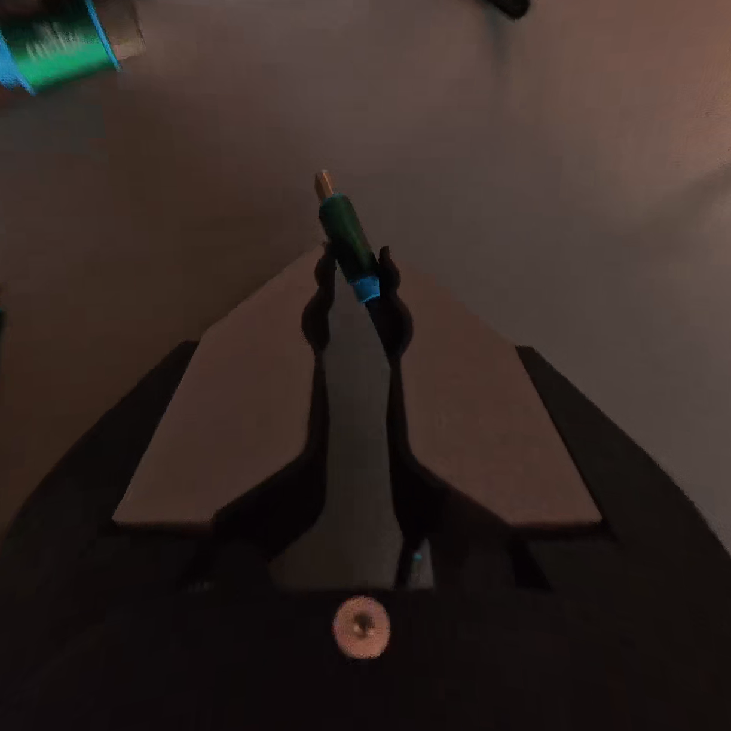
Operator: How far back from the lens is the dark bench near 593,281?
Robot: 18 cm
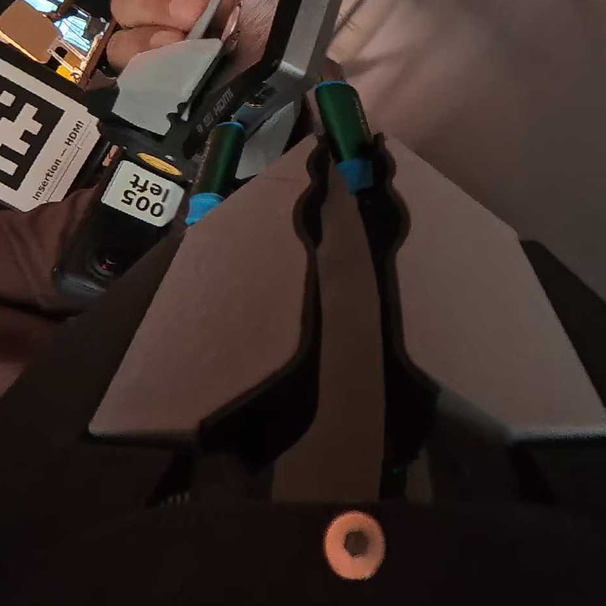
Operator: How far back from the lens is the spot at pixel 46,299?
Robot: 48 cm
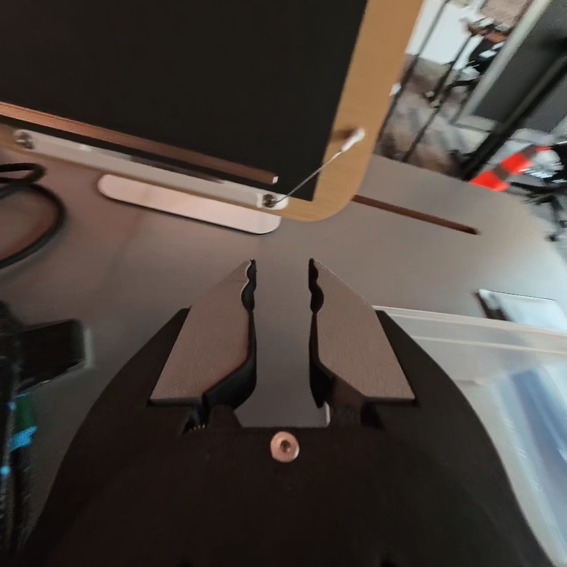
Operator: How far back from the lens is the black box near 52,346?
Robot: 18 cm
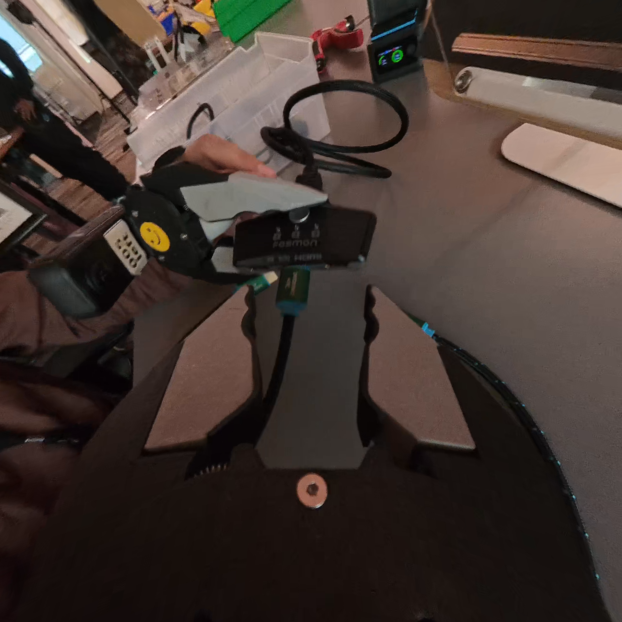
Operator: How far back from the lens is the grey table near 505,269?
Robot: 20 cm
